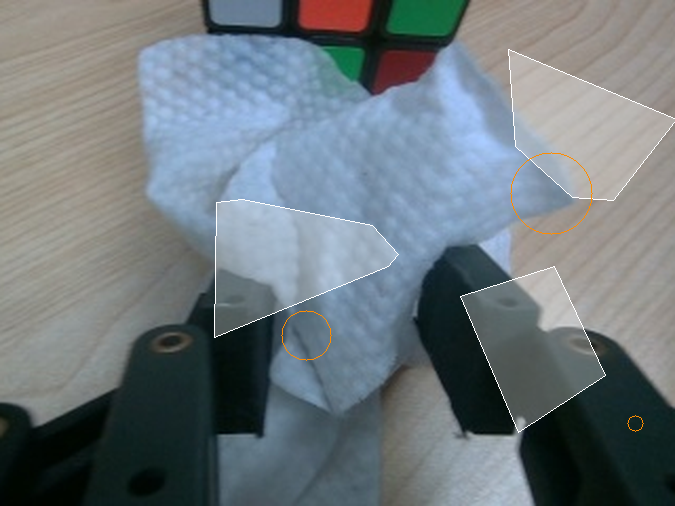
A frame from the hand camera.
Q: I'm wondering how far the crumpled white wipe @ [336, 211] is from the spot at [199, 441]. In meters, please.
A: 0.049 metres.
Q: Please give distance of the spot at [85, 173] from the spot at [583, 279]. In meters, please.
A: 0.139 metres.
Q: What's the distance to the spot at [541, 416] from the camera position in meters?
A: 0.067 metres.
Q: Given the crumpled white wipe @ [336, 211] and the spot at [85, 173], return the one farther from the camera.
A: The spot at [85, 173].
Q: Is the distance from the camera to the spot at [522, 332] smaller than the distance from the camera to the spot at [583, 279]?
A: Yep.
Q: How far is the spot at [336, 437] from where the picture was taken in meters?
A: 0.092 metres.
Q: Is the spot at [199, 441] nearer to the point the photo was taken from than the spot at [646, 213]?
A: Yep.
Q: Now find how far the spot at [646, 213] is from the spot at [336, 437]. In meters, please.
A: 0.116 metres.
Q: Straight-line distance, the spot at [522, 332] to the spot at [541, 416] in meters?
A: 0.012 metres.
